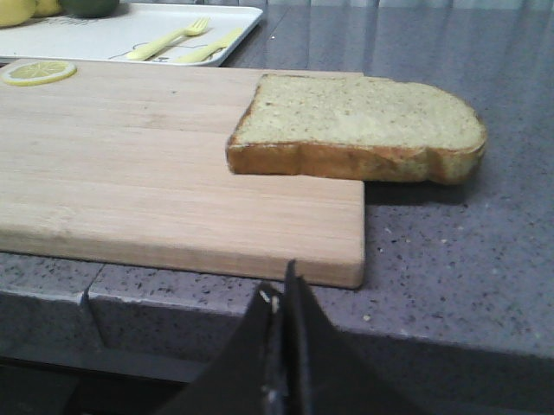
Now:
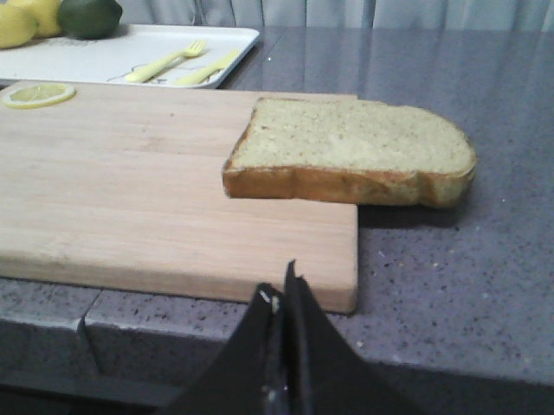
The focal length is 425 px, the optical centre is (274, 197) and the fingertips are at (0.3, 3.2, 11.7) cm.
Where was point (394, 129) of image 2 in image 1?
[402, 105]
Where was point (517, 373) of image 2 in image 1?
[527, 348]
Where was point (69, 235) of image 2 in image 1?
[71, 210]
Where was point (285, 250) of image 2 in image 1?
[290, 225]
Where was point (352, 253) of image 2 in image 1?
[359, 229]
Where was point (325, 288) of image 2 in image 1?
[332, 262]
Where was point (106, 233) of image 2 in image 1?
[109, 208]
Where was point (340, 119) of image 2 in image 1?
[346, 96]
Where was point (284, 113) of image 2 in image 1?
[289, 90]
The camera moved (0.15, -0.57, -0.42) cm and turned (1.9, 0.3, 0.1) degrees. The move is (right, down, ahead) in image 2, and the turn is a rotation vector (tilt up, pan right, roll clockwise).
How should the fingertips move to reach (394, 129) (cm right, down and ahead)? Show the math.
Match in image 1: (402, 105)
Lens distortion: small
With the camera's turn undone = (402, 105) rotated by (-1.9, -0.3, -0.1) degrees = (399, 120)
Parallax in y = 120 - 129 = -9 px, too small to triangulate
Depth by eye: about 27.8 cm
Right of the camera = (x - centre x) * depth / focal length = (394 - 274) * 27.8 / 425 = 7.8 cm
Down from the camera = (y - centre y) * depth / focal length = (129 - 197) * 27.8 / 425 = -4.4 cm
Offset = (right, down, depth) - fingertips = (7.8, -4.4, 27.8) - (0.3, 3.2, 11.7) = (7.5, -7.6, 16.1) cm
Between the fingers? no
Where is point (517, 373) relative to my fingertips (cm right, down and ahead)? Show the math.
Match in image 1: (527, 348)
Lens distortion: small
With the camera's turn undone = (527, 348) rotated by (-1.9, -0.3, -0.1) degrees = (527, 363)
Parallax in x = 527 - 517 = 10 px
Pixels from centre = 527 - 274 = 253 px
Depth = (focal length * move right - pixels from centre * move ahead) / parallax = (425 * 0.15 - 253 * (-0.42)) / 10 = (63.75 - (-106.26)) / 10 = 170.01 / 10 = 17.0 cm
Right of the camera = (x - centre x) * depth / focal length = (517 - 274) * 17.0 / 425 = 9.7 cm
Down from the camera = (y - centre y) * depth / focal length = (373 - 197) * 17.0 / 425 = 7.0 cm
Offset = (right, down, depth) - fingertips = (9.7, 7.0, 17.0) - (0.3, 3.2, 11.7) = (9.4, 3.8, 5.3) cm
Between the fingers? no
